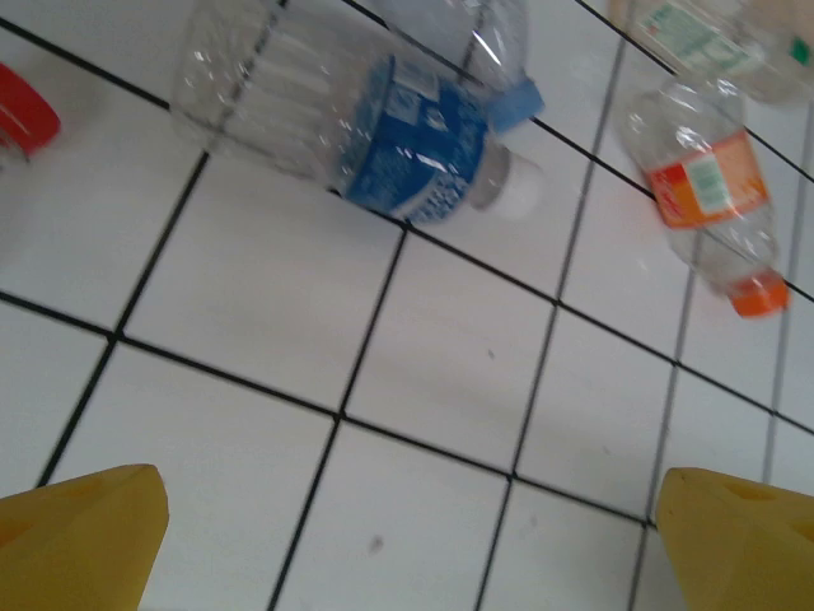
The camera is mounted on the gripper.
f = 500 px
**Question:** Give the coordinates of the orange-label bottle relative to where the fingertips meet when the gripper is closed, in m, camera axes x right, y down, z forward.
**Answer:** (0.175, -0.104, 0.188)

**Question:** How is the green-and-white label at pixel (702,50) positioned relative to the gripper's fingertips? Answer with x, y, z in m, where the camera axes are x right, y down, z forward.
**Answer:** (0.194, -0.204, 0.233)

